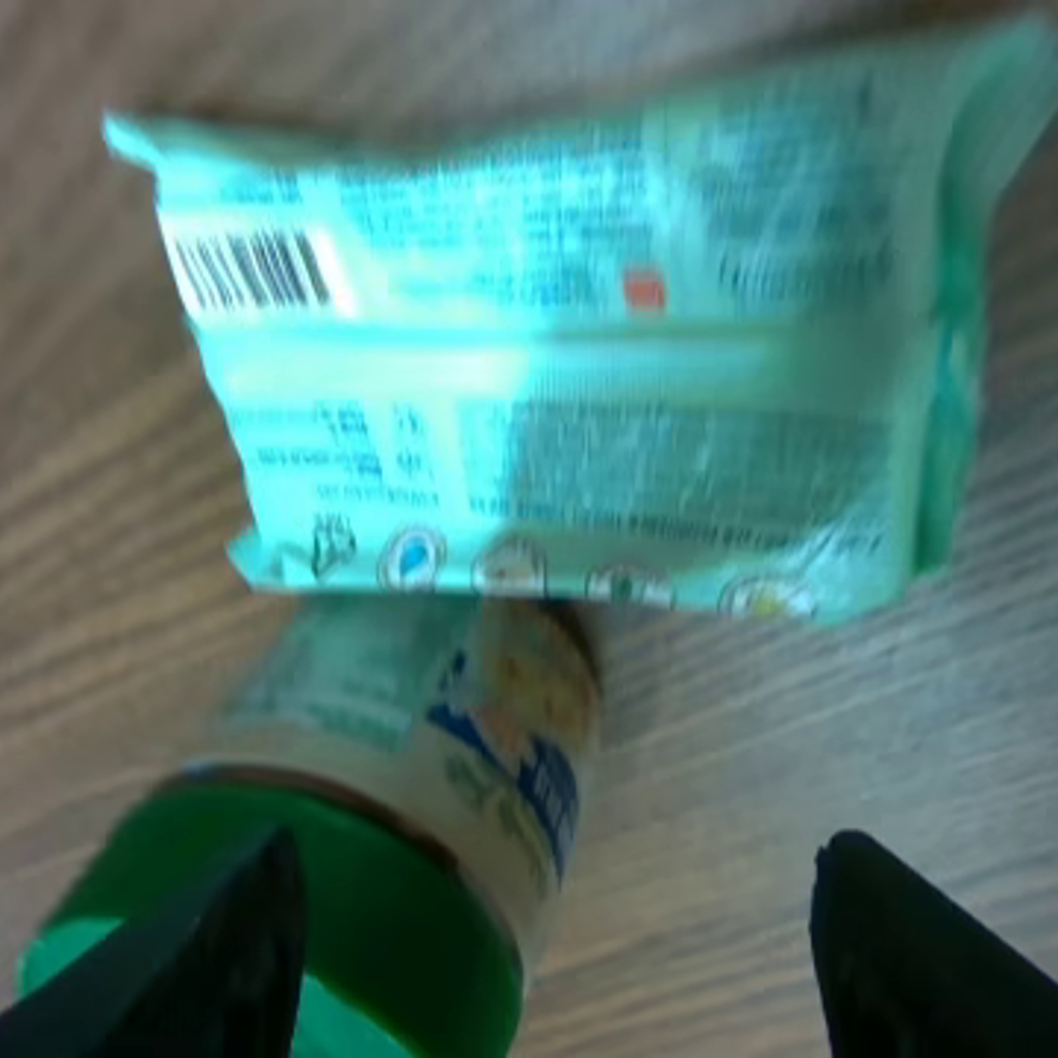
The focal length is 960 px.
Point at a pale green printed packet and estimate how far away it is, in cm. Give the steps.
Pixel: (592, 339)
Edge pixels: (594, 116), (646, 601)
Span in the image = √((646 − 594)² + (601 − 116)²) = 488 px
Actual span ≈ 6.3 cm
Depth = focal length × actual span ÷ span in the image = 960 × 6.3 ÷ 488 = 12.4 cm
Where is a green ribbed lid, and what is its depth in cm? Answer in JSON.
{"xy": [409, 983], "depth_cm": 11.4}
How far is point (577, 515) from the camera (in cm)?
13.5
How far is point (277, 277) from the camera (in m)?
0.136
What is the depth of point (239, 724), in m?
0.141
